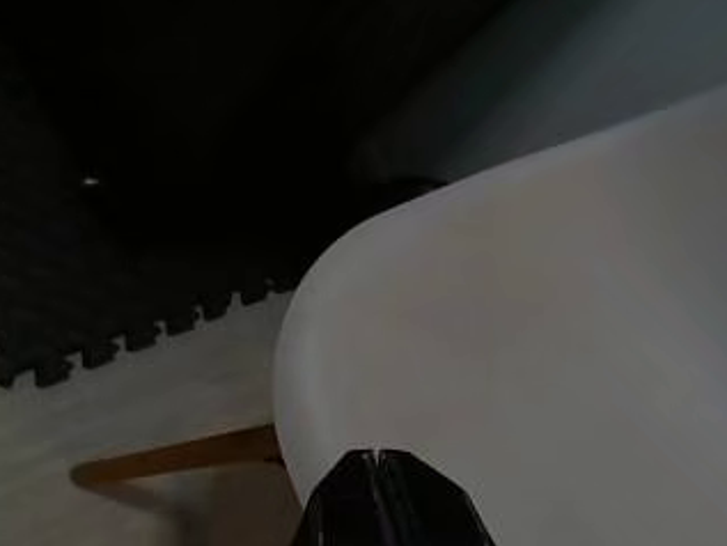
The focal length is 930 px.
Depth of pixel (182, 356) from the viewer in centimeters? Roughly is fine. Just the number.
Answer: 94
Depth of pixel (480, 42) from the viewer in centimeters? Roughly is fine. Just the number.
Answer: 100
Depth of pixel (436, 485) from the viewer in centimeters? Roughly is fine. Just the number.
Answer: 9
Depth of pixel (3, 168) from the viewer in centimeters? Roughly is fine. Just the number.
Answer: 89
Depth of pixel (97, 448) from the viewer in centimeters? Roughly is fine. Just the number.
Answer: 84
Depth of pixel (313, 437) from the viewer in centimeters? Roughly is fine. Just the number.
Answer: 54
